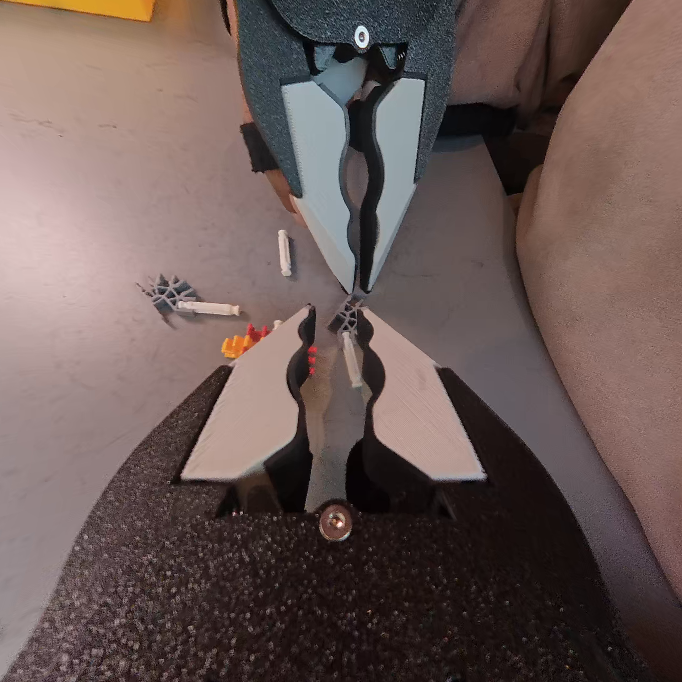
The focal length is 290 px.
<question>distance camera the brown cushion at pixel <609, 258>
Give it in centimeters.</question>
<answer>17.1 cm</answer>
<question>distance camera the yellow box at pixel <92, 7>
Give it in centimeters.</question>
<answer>24.7 cm</answer>
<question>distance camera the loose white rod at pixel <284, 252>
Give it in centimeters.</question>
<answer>18.7 cm</answer>
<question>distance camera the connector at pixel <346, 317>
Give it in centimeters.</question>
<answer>17.9 cm</answer>
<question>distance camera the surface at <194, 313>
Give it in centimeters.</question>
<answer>16.6 cm</answer>
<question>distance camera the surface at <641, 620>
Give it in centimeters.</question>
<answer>14.6 cm</answer>
